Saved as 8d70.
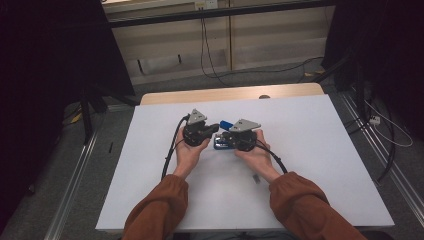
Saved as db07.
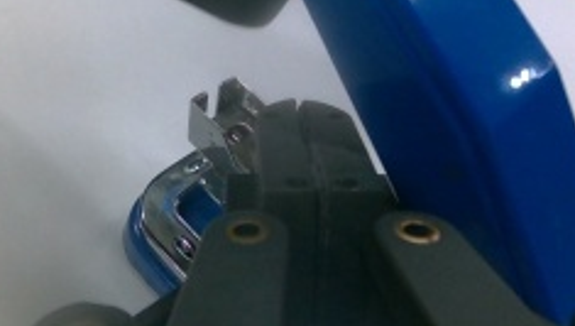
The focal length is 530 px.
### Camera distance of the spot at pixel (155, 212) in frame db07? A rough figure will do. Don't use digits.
One hundred thirty-four millimetres

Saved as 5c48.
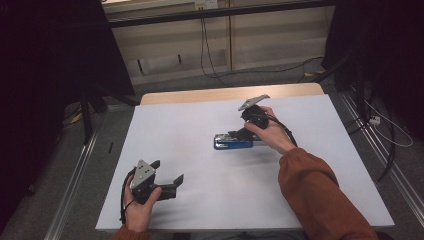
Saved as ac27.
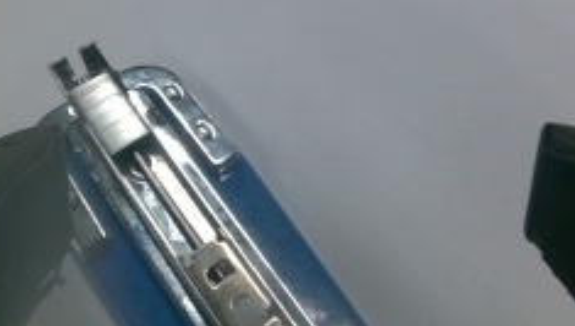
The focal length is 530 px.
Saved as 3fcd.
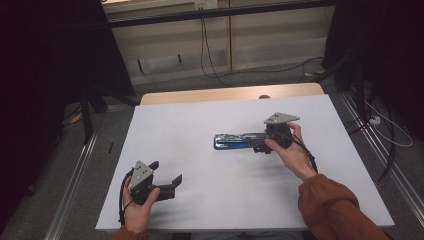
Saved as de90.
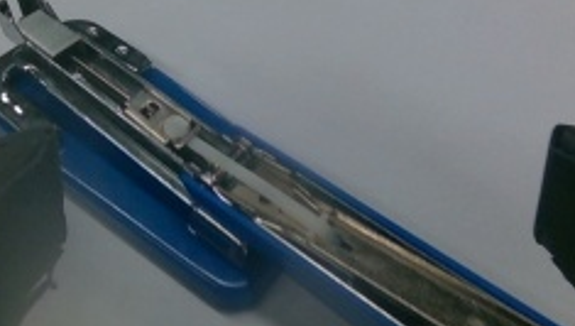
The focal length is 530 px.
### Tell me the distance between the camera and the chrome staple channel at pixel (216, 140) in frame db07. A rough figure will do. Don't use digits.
One hundred seventeen millimetres

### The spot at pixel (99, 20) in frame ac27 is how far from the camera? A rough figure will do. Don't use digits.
One hundred ninety-six millimetres

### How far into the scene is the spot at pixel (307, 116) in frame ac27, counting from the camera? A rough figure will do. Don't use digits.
One hundred eighty-three millimetres

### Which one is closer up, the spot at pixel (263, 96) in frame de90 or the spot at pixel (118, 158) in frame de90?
The spot at pixel (118, 158) in frame de90

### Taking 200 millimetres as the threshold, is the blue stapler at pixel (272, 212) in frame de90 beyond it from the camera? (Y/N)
N

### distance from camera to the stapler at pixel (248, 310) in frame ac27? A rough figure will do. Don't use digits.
One hundred twenty-four millimetres

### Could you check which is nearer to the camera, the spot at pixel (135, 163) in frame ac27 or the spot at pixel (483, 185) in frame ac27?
The spot at pixel (135, 163) in frame ac27

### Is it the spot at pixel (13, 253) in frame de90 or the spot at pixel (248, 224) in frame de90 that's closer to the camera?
The spot at pixel (13, 253) in frame de90

